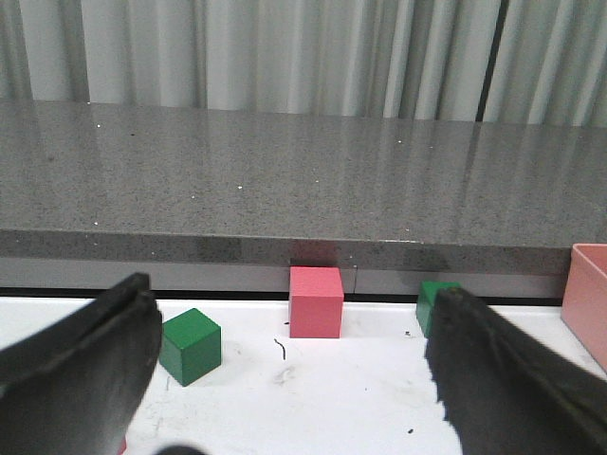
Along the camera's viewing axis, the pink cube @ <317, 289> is 53.1 centimetres out.
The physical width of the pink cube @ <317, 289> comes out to 6.0 centimetres.
